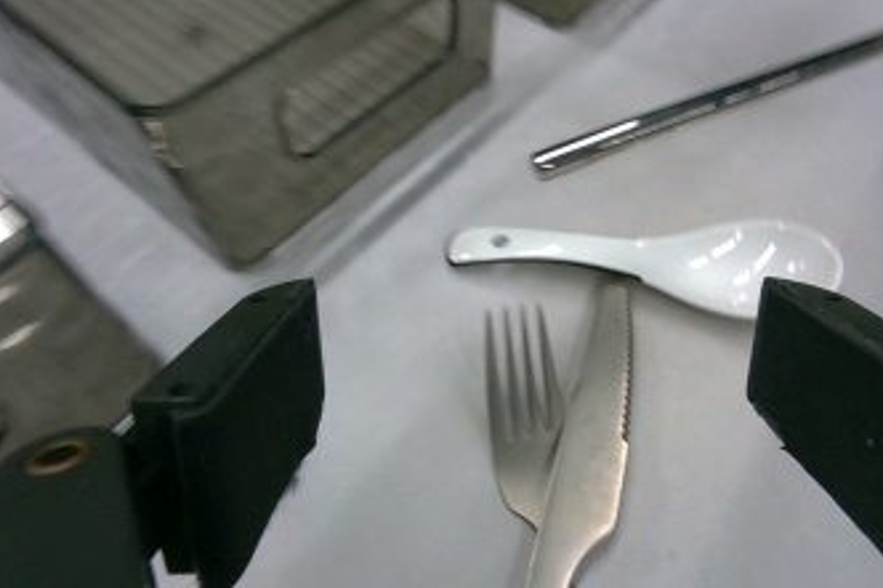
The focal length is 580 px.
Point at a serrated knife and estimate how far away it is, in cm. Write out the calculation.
Pixel: (589, 477)
Opposite edges: (565, 431), (627, 446)
Span in the image = sqrt((627 - 565)**2 + (446 - 431)**2) = 64 px
True span ~ 1.9 cm
Distance = focal length * true span / span in the image = 580 * 1.9 / 64 = 17.2 cm
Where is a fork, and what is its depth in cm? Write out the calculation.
Pixel: (525, 395)
Opposite edges: (521, 307), (530, 522)
Span in the image = sqrt((530 - 521)**2 + (522 - 307)**2) = 215 px
True span ~ 7.1 cm
Distance = focal length * true span / span in the image = 580 * 7.1 / 215 = 19.2 cm
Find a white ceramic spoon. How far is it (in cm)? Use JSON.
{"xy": [706, 264], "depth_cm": 21.3}
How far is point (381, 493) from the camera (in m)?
0.169
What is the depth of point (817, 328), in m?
0.082
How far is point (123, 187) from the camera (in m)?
0.225
